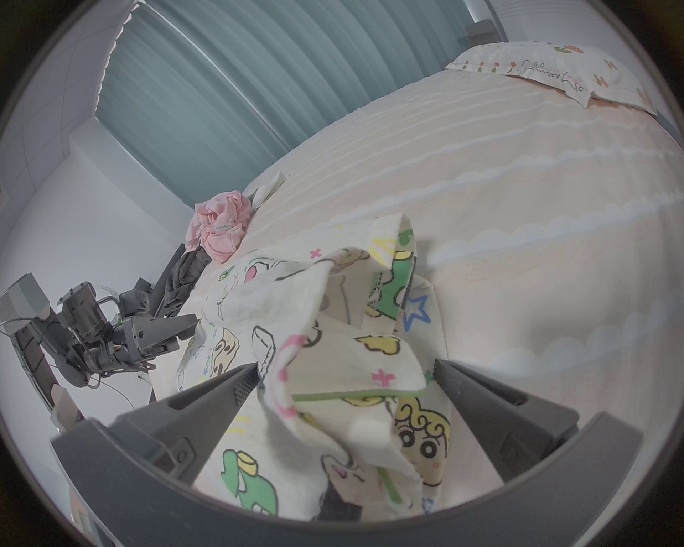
So how far away from us is pixel (254, 265) in this picture? Use m.
=> 0.118 m
So how far away from us is pixel (277, 186) in this picture? Use m.
=> 0.540 m
So how far away from us is pixel (496, 297) in this picture? Use m.
=> 0.086 m
